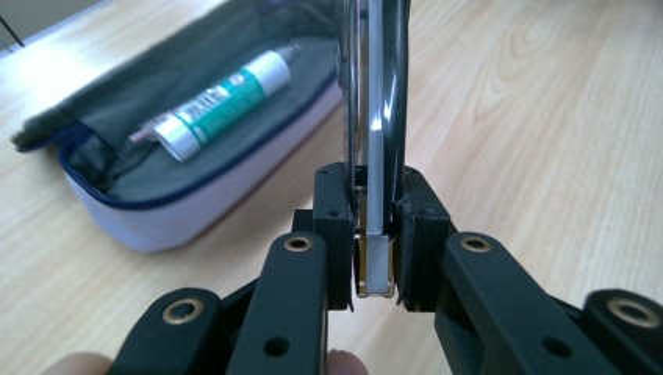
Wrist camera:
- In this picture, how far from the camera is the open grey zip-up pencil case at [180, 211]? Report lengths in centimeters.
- 15.1 cm
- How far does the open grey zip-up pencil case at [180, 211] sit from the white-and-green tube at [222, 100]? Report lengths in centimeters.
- 9.0 cm
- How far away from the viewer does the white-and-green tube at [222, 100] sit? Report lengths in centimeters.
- 21.3 cm
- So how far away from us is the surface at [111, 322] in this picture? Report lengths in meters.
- 0.164 m
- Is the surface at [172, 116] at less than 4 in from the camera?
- no
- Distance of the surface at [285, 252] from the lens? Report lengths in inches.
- 2.8 in
